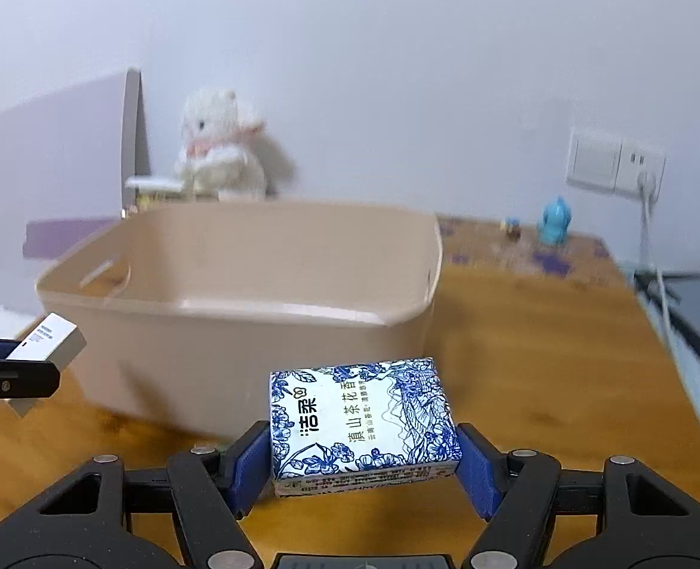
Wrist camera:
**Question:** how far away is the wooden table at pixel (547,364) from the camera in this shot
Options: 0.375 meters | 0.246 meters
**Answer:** 0.375 meters

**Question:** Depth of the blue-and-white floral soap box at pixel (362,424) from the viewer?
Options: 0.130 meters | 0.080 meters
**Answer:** 0.130 meters

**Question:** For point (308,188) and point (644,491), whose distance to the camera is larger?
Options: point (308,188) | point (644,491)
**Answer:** point (308,188)

